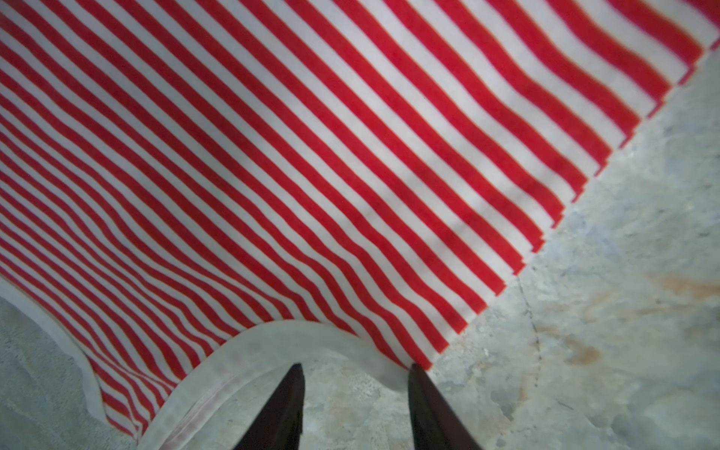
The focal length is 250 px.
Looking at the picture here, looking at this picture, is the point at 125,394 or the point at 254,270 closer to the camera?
the point at 254,270

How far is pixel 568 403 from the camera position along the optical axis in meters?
0.114

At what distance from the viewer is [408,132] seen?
9.1 cm

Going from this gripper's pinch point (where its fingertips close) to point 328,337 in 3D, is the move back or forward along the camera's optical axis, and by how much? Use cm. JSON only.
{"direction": "forward", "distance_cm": 2.5}

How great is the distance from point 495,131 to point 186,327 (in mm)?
167

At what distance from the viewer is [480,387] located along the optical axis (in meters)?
0.119

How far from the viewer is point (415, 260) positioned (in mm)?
105

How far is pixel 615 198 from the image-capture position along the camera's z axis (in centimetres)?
8.7

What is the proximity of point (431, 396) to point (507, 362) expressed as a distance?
0.197 ft

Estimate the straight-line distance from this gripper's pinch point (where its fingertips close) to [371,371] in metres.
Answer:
0.027

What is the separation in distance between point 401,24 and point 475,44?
24 mm

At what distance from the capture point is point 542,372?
0.112 m

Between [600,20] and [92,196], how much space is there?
0.680ft

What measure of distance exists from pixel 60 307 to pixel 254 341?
0.122 metres

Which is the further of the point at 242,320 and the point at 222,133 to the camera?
the point at 242,320

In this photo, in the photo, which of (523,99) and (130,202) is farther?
(130,202)

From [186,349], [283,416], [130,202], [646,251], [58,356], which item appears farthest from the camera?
[58,356]

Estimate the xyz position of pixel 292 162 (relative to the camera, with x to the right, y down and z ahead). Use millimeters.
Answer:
(-25, -25, 101)

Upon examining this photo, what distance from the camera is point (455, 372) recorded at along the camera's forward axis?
0.119 metres

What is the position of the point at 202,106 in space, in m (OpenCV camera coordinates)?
(-0.061, -0.046, 0.100)

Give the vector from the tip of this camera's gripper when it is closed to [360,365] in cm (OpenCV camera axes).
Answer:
(0.3, 0.8, 2.4)

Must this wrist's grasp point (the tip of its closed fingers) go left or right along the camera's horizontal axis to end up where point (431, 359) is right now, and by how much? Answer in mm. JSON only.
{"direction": "right", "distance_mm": 36}

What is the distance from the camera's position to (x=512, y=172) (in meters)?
0.090

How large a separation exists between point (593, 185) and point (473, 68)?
0.184ft

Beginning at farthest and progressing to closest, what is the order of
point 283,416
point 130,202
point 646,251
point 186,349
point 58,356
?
point 58,356 → point 186,349 → point 130,202 → point 646,251 → point 283,416

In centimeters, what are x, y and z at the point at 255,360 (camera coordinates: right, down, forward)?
(-5.2, 6.2, 13.1)

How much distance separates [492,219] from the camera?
0.313 ft
